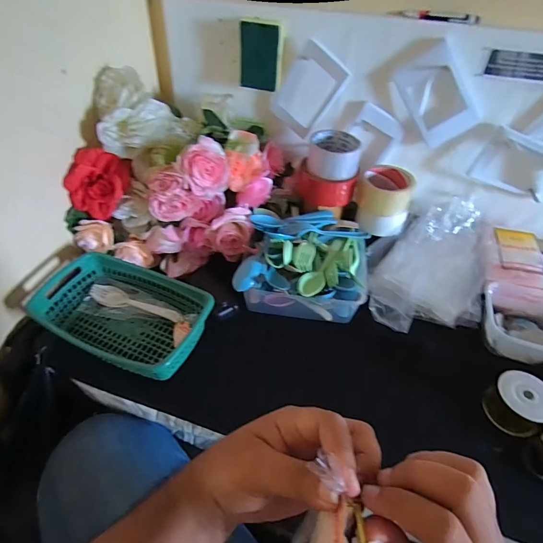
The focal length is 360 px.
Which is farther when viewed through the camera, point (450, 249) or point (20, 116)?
point (450, 249)

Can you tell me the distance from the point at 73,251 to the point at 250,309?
0.330 metres

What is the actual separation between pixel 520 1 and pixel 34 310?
0.904 metres

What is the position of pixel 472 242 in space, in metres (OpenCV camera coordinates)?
(0.364, -0.052, 0.655)

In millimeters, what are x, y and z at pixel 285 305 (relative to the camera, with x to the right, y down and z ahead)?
(22, 56, 597)

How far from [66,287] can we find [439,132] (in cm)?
66.6

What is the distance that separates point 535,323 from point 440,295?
0.491 ft

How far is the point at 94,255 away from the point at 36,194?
12.0 centimetres

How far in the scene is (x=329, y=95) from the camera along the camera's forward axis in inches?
24.75

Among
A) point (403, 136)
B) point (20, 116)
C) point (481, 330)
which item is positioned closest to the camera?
point (20, 116)

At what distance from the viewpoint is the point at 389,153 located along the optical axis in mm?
669

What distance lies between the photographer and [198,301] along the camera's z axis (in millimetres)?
551

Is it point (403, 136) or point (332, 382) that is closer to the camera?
point (332, 382)

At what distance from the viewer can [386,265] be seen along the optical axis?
0.658 m

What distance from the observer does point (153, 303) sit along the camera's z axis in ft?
1.942

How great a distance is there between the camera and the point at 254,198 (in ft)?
2.104

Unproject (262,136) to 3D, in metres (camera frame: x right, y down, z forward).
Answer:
(-0.016, -0.242, 0.650)

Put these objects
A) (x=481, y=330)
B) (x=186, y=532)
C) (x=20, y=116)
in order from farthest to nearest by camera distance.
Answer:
(x=481, y=330) → (x=20, y=116) → (x=186, y=532)

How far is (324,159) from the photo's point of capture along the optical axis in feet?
2.018

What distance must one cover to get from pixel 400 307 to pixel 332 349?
0.131m

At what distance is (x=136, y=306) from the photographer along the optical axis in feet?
1.942

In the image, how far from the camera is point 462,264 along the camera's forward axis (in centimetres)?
63.5

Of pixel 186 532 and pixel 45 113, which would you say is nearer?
pixel 186 532
